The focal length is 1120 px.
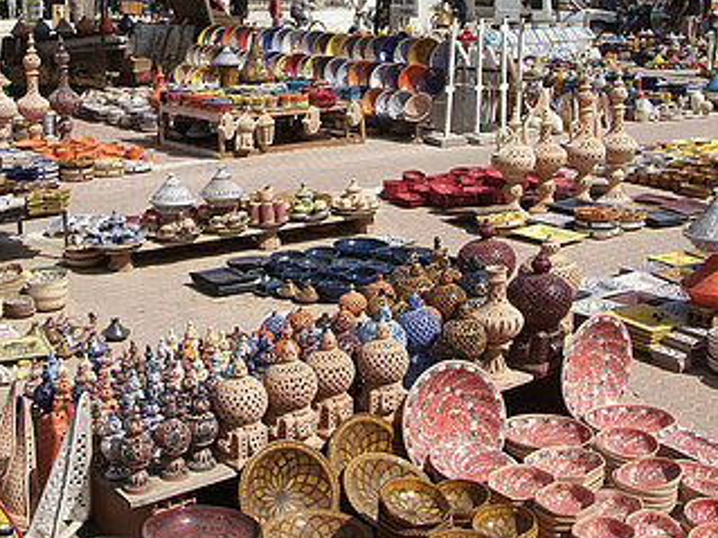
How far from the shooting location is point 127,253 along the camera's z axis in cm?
852

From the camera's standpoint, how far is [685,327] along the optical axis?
7.25 meters

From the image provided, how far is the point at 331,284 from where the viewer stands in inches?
312

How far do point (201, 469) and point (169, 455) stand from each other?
0.56 feet

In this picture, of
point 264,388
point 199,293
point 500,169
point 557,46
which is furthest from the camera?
point 557,46

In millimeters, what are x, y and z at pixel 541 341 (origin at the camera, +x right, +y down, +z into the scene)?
(959, 378, 5914)

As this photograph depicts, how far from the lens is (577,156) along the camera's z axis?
35.3 ft

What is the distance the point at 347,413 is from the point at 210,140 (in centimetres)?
902

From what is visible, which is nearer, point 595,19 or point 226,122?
point 226,122

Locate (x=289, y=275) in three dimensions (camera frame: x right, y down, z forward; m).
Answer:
(-0.52, 0.05, 8.25)

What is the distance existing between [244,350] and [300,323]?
96cm

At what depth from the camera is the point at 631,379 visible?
6849 mm

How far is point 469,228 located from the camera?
1020 cm

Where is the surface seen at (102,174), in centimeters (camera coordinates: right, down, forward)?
(-272, -100, 1174)

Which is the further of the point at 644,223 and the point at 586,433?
the point at 644,223

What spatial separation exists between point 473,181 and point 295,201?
223 centimetres

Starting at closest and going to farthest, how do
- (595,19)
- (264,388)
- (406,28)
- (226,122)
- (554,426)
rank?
(264,388) < (554,426) < (226,122) < (406,28) < (595,19)

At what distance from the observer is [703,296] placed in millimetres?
7127

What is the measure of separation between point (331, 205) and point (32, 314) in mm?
2948

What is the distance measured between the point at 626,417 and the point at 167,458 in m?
2.52

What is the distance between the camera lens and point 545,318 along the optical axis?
584 cm

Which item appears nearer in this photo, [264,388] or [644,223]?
[264,388]

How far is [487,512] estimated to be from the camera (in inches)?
181
